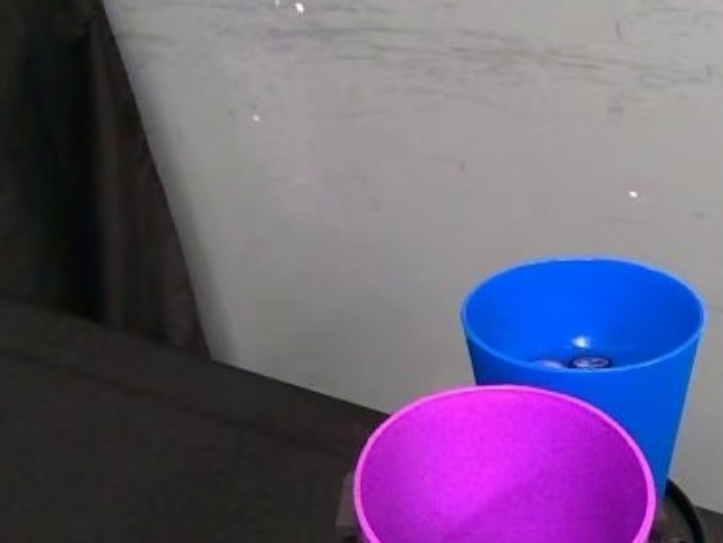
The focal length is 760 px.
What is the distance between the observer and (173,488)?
0.420m

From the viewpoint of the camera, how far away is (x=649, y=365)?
0.170 m

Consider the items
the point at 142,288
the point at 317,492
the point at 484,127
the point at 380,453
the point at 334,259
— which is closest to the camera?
the point at 380,453

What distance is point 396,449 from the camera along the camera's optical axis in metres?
0.152

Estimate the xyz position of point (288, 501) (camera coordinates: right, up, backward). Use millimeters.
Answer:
(-37, -118, -397)

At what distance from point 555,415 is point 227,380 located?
14.86 inches

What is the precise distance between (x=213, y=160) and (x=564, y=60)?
445 millimetres

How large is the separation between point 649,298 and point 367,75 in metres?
0.513

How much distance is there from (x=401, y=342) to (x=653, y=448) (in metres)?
0.638

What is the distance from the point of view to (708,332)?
0.591 metres

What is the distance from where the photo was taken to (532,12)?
0.561 meters

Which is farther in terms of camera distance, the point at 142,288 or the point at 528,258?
the point at 142,288

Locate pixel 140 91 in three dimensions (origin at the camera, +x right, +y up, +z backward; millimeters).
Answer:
(-251, 208, -891)

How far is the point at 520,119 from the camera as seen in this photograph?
1.998 ft

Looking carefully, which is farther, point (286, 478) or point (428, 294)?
point (428, 294)

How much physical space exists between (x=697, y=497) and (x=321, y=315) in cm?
44.1

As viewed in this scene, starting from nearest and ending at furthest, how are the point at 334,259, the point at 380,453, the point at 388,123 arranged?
the point at 380,453, the point at 388,123, the point at 334,259

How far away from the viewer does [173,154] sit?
0.908 meters

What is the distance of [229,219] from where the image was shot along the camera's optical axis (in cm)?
90.3

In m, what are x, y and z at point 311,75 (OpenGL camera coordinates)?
(-0.046, 0.187, -0.726)

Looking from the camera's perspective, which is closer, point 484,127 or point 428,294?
point 484,127

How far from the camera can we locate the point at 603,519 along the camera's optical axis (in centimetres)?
14.6

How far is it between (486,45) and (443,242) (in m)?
0.198
